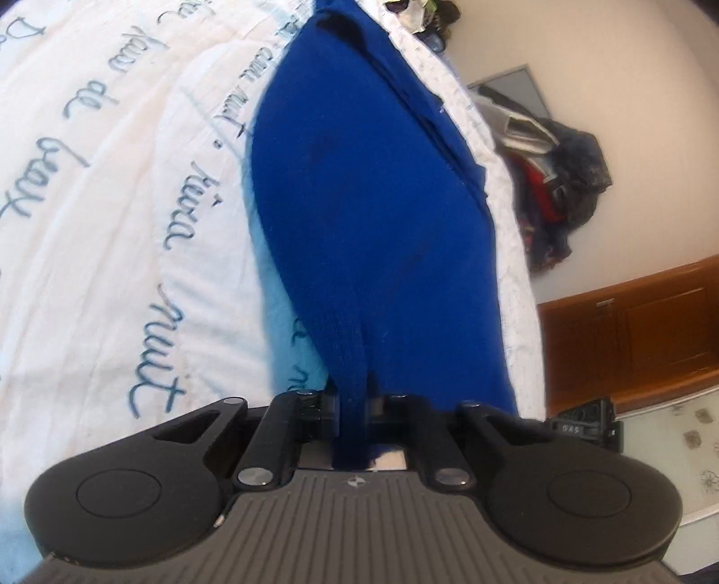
Q: Along the viewing direction, how far away is the surface at x=593, y=256 (cm)? Round it. Reply in plain English.
A: The camera is 184 cm from the surface at x=593, y=256.
Q: What's the depth to the surface at x=163, y=325 (cm)? Round it. Reply in plain English.
A: 9 cm or so.
Q: Compared to the white quilted bedspread at pixel x=113, y=189, how much farther from the lens is the wooden cabinet at pixel x=638, y=332 (cm)? Round it. Reply in plain English.
A: 160 cm, approximately.
Q: Judging by depth only, is the surface at x=466, y=533 nearer to the viewer than the surface at x=520, y=156?
A: yep
Q: i need the depth for the surface at x=201, y=212
Give it in cm. Round it. Reply in plain English.
A: Looks like 11 cm.
Q: What's the range from the camera to the surface at x=568, y=354 (cm)? Round it. Reply in plain English.
A: Close to 202 cm.
